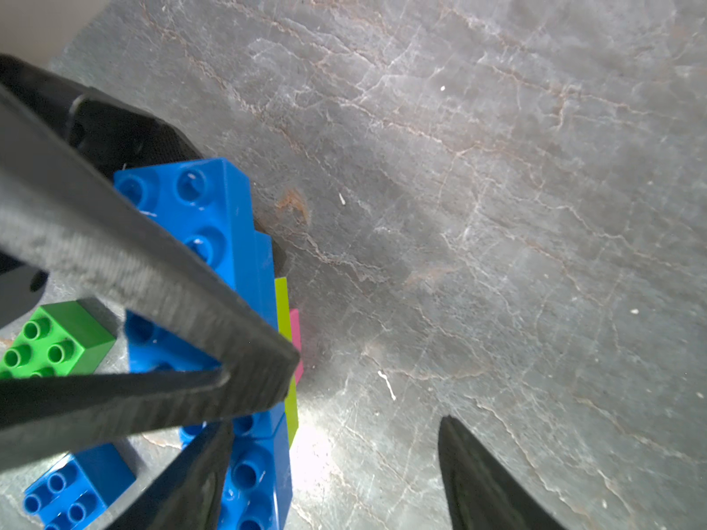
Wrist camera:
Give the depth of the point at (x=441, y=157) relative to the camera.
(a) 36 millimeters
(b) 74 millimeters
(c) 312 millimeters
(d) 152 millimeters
(d)
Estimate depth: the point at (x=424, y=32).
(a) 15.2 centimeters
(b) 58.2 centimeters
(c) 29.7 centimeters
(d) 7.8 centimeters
(a)
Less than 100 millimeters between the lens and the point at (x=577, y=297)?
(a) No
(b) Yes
(a)
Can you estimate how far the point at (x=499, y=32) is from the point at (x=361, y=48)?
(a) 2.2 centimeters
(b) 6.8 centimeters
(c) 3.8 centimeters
(b)
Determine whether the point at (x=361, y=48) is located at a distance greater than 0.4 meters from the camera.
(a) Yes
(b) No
(b)
